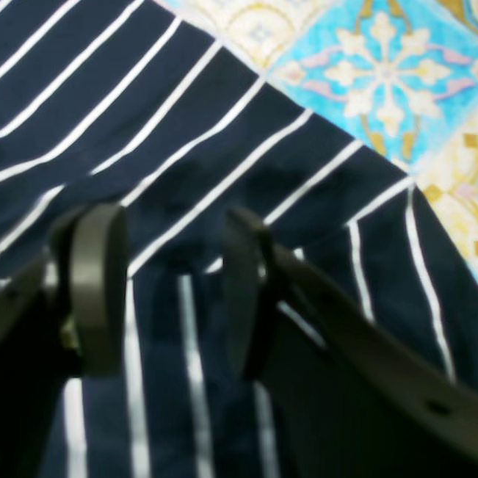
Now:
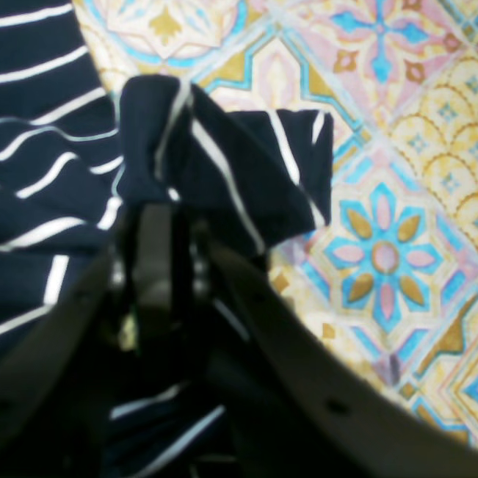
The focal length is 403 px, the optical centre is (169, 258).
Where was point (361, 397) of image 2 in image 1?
on the gripper
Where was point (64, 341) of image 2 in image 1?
on the gripper
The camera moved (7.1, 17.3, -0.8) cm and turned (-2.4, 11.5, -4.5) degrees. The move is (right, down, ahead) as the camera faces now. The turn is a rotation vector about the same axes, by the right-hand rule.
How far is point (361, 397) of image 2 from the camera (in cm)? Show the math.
Match in image 1: it moves with the camera, so can't triangulate
Depth by eye ≈ 5.7 cm
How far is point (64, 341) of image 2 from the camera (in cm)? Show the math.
Match in image 1: it moves with the camera, so can't triangulate
Depth by eye ≈ 7.2 cm
